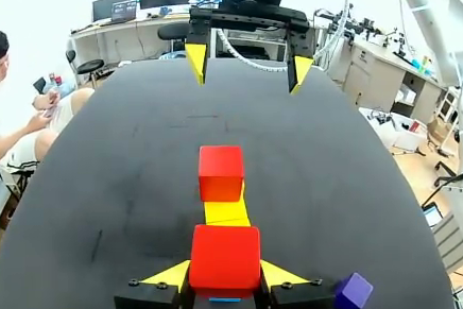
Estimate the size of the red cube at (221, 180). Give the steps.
Real size: about 4.1 cm
Edges: (221, 146), (221, 201)
Apparent size = 201 - 146 = 55 px
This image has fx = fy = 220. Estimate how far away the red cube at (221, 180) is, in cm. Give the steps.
Depth = focal length * real size / apparent size = 220 * 4.1 / 55 = 16.4 cm
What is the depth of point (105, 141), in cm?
35.3
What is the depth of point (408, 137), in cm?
155.3
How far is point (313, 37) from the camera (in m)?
2.134
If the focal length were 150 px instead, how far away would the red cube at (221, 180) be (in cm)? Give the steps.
Depth = focal length * real size / apparent size = 150 * 4.1 / 55 = 11.2 cm
